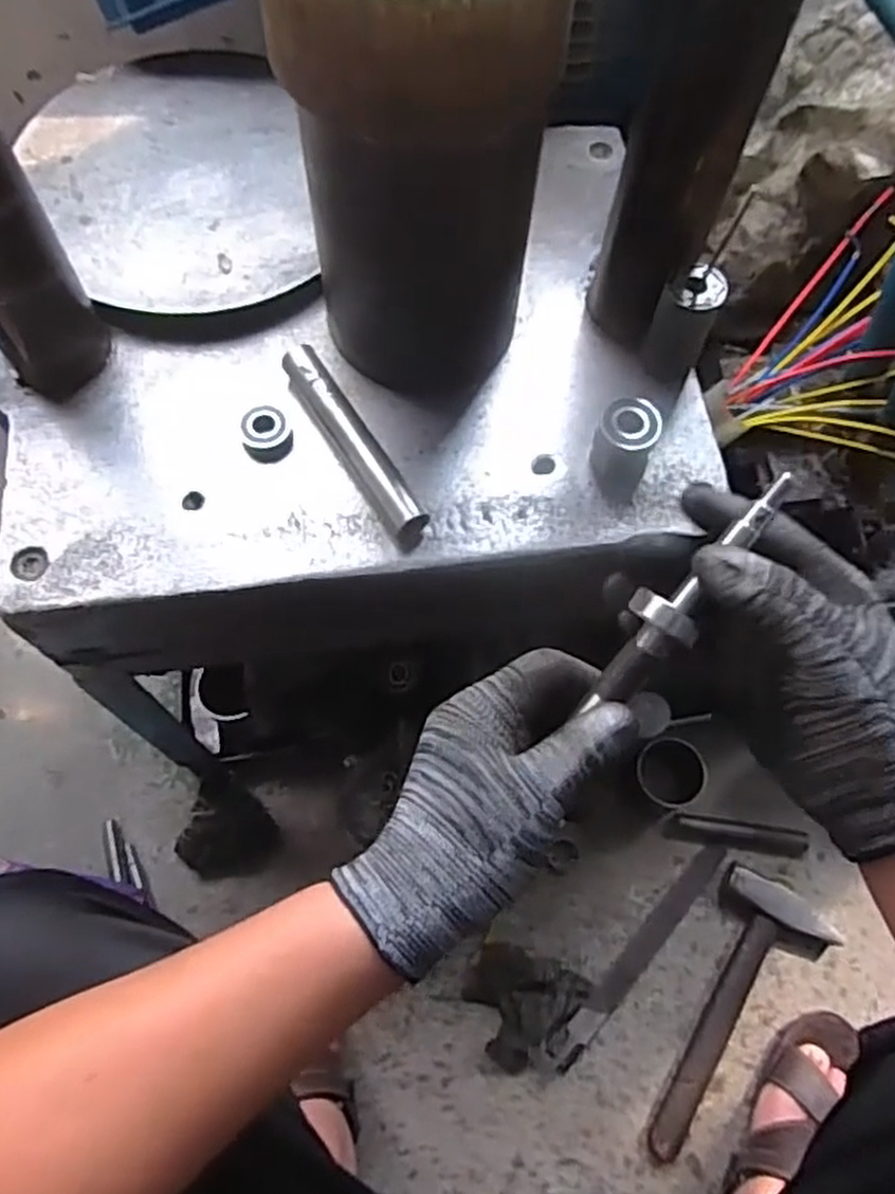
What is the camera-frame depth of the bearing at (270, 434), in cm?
52.3
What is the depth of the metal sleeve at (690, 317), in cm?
53.1
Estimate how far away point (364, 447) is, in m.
0.508
